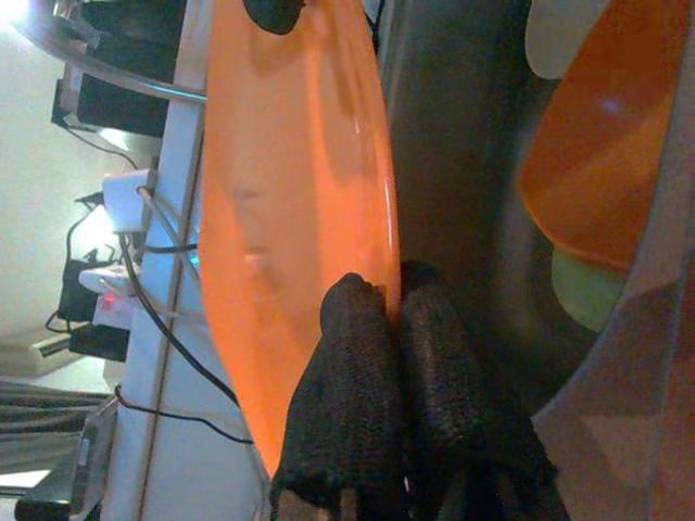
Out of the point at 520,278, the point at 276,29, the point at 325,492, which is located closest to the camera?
the point at 325,492

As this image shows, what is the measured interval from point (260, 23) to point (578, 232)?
0.250 metres

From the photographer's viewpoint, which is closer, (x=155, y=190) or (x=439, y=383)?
(x=439, y=383)

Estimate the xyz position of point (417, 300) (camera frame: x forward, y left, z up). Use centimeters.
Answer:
(7.8, -1.2, -0.6)

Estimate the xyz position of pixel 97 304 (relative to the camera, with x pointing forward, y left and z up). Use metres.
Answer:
(0.542, 0.310, -0.047)

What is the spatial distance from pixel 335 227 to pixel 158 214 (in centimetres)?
38.7

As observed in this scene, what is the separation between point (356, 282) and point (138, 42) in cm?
55.5

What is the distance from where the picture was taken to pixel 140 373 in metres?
0.500

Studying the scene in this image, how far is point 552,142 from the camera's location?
348 mm

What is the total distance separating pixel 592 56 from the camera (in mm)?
330

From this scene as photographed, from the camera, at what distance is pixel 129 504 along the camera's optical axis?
0.507 metres

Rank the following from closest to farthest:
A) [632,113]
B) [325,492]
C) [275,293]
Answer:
1. [325,492]
2. [275,293]
3. [632,113]

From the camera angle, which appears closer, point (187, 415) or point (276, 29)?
point (276, 29)

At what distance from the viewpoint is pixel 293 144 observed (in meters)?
0.182

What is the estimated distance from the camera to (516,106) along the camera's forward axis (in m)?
0.471

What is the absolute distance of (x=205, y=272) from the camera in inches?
10.27

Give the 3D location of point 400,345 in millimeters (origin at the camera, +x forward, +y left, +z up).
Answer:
(75, -9, -14)

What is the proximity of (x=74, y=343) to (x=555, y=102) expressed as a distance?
61.1 cm

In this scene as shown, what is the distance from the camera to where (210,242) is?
0.843ft

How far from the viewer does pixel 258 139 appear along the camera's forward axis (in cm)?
20.7

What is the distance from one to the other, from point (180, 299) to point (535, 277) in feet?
1.265

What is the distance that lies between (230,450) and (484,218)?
39.5 cm

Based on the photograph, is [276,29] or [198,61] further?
[198,61]
